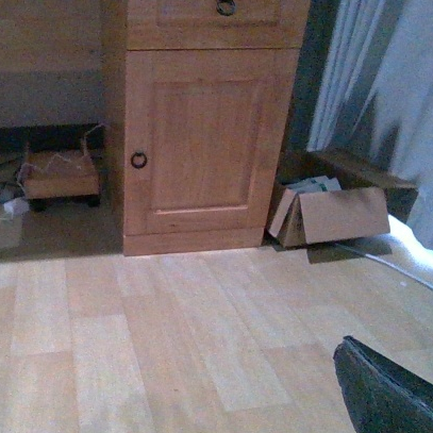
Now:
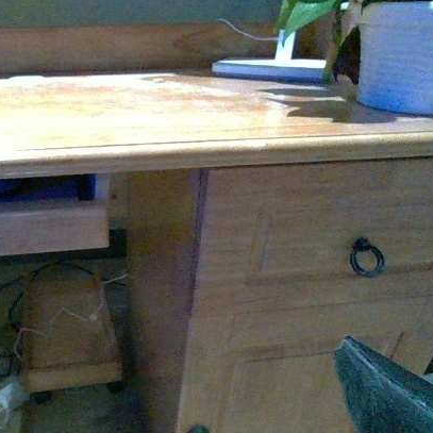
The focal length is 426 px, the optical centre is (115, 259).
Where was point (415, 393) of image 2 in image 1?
on the gripper
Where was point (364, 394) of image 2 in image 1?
on the gripper
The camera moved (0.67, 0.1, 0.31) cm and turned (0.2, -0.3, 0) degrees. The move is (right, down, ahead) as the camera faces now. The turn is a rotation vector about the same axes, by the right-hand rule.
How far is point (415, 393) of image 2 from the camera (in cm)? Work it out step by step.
In image 1: it moves with the camera, so can't triangulate
Depth by eye ≈ 7.9 cm
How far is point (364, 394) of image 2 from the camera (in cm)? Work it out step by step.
In image 1: it moves with the camera, so can't triangulate
Depth by eye ≈ 9.1 cm
